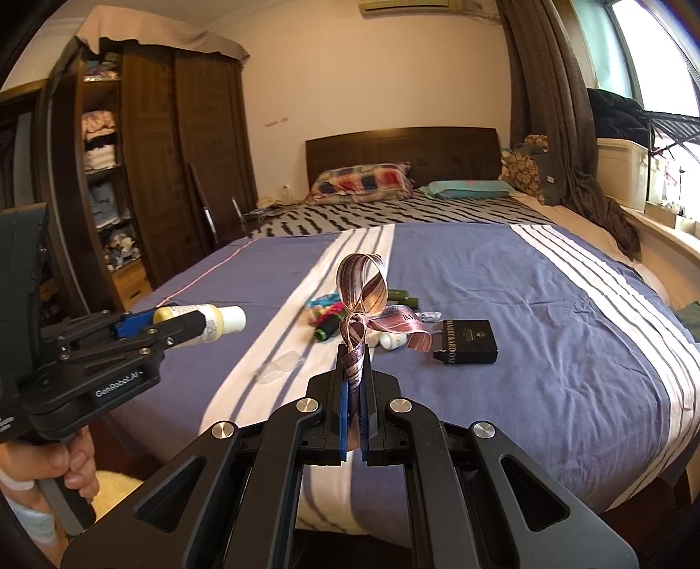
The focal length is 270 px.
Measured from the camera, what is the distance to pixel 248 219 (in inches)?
75.73

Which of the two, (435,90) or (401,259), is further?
(435,90)

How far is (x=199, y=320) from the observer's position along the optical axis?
168mm

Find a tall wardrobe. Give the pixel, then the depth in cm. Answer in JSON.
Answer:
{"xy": [175, 166], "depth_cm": 134.3}

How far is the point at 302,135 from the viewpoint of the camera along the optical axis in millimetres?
1904

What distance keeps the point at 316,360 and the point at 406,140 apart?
6.044 ft

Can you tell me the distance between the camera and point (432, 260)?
63.4 cm

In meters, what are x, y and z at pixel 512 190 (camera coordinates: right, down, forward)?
(0.998, -0.599, 1.354)

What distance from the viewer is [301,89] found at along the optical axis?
1.72m

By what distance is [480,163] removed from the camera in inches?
64.54

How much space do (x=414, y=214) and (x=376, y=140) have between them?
38.57 inches

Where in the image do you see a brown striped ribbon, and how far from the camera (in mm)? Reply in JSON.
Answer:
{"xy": [363, 293], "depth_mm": 128}

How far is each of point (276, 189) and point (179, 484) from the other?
7.796 feet

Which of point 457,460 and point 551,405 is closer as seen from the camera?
point 457,460

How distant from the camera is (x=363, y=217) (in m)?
1.25

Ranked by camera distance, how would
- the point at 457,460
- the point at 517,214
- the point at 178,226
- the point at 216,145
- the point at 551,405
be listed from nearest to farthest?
the point at 457,460 < the point at 551,405 < the point at 517,214 < the point at 178,226 < the point at 216,145

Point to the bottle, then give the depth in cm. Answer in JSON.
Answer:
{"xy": [210, 322], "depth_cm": 18.1}

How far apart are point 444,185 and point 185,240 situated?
1.68 meters

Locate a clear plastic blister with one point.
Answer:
(280,367)

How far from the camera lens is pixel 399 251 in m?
0.72

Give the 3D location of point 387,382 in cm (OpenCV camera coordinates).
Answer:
(1.4, 3.4, 9.3)
